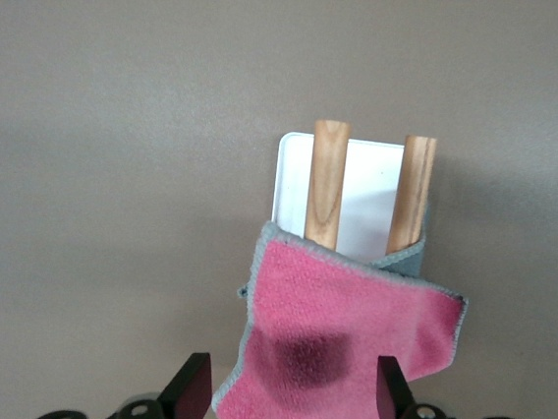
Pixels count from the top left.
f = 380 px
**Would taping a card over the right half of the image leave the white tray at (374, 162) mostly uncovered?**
No

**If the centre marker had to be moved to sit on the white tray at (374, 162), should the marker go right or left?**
Right

